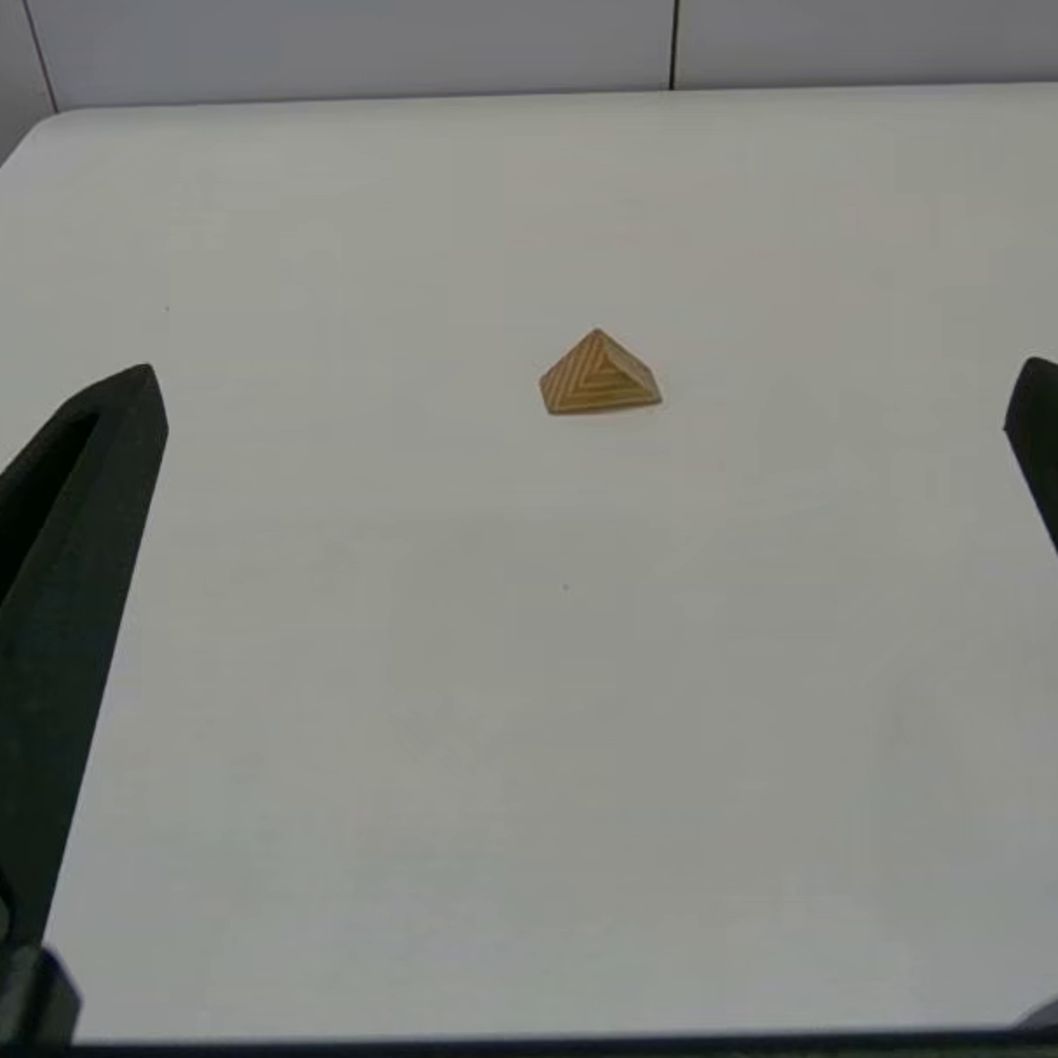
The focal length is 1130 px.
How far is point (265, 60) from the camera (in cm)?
70.4
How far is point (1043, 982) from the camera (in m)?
0.282
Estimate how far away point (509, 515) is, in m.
0.415
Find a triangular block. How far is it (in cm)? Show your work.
Position in the image: (600, 380)
Endpoints: (542, 377), (644, 364)
Apparent size = √((644 - 542)² + (377 - 364)²) = 103 px
Real size ≈ 4.2 cm
Depth = focal length × real size / apparent size = 1130 × 4.2 / 103 = 46.1 cm
